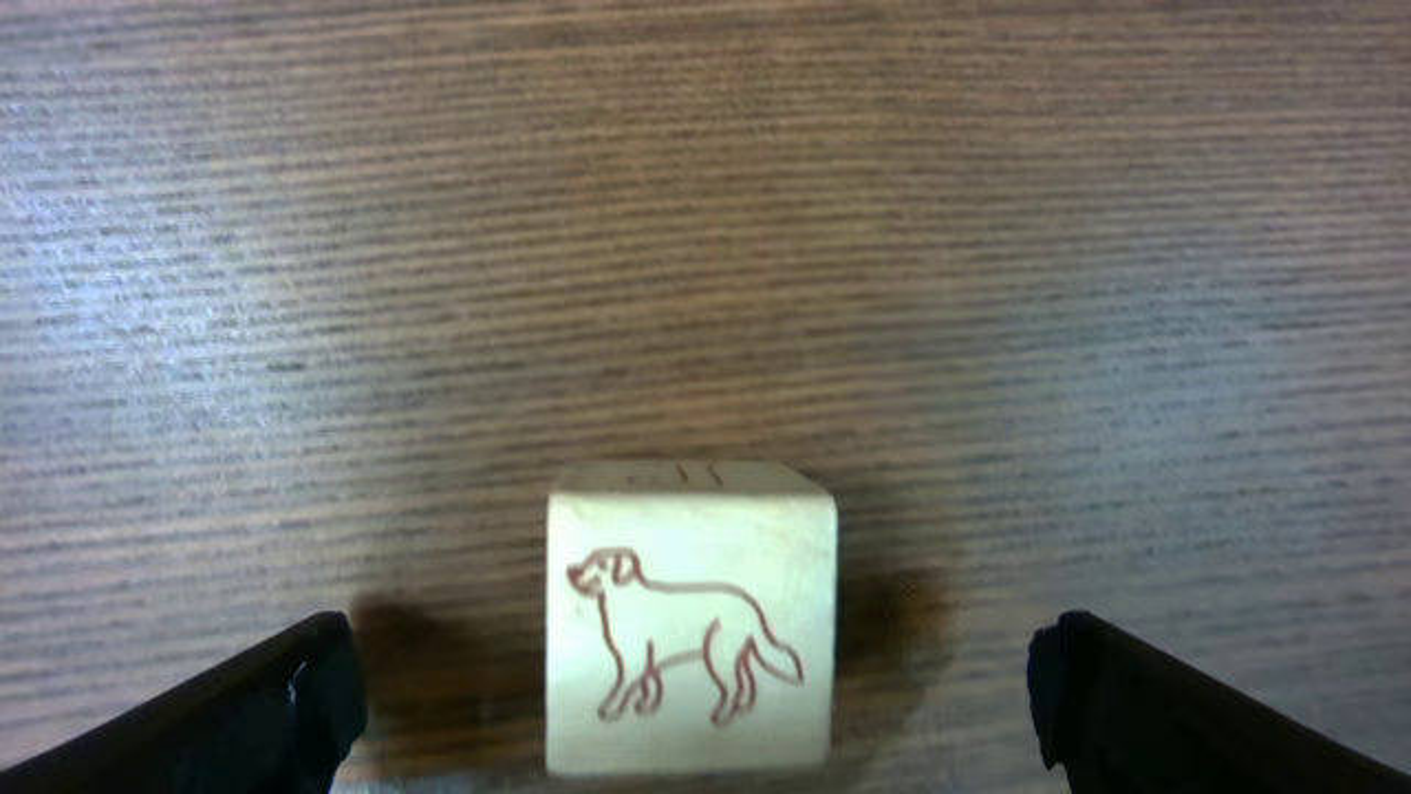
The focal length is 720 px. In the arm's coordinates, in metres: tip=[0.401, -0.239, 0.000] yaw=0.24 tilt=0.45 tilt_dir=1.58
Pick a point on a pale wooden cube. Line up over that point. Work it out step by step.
Pale wooden cube: at (693, 541)
Where the gripper would land: (699, 651)
Offset right in the image ≈ -0.003 m
Offset up in the image ≈ 0.019 m
Image right, in the arm's axes = (cos(yaw), sin(yaw)) = (cos(0.24), sin(0.24)) = (0.971, 0.238)
Image up, in the arm's axes = (-sin(yaw), cos(yaw)) = (-0.238, 0.971)
Move = offset right * image right + offset up * image up = -0.003 * (0.971, 0.238) + 0.019 * (-0.238, 0.971) = (-0.007, 0.018) m
New position = tip + move = (0.401, -0.239) + (-0.007, 0.018) = (0.394, -0.221) m
Distance to move = sqrt((-0.007)^2 + 0.018^2) = 0.019 m
Already lined up (within 0.02 m)? 0.019 < 0.02, so yes
